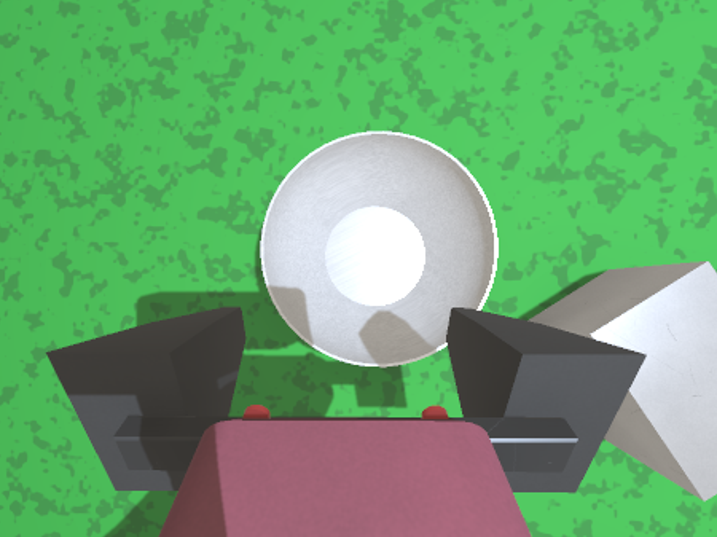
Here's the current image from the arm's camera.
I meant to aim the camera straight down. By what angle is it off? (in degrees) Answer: 4
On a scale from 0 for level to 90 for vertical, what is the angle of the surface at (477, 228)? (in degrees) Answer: 63
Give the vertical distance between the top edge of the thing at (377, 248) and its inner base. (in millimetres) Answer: 33
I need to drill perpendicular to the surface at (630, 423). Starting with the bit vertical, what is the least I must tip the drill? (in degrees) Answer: 90
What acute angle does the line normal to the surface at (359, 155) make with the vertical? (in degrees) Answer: 60
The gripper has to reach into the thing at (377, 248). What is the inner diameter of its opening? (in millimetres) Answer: 97
